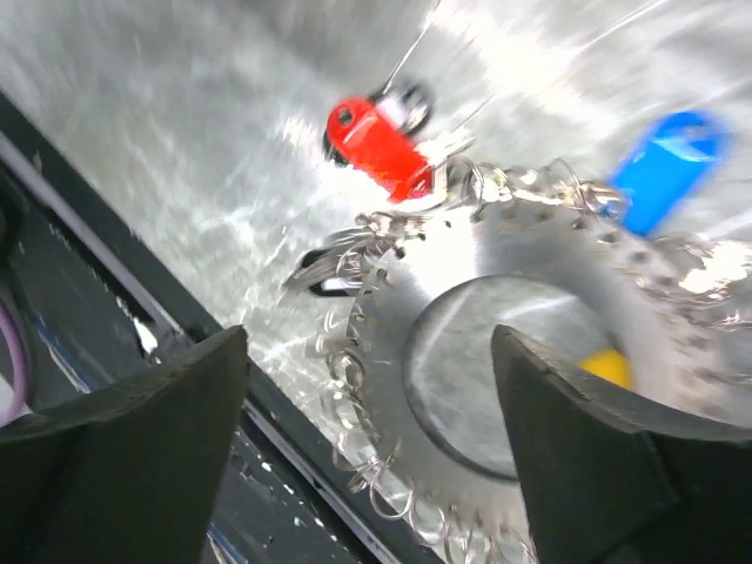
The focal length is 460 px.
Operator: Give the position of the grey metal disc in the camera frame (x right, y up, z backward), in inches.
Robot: [2.9, 0.3, -6.6]
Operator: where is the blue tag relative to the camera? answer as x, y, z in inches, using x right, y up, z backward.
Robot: [3.9, 1.7, -5.9]
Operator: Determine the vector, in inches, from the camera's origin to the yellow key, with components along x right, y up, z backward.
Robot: [3.3, -1.2, -6.7]
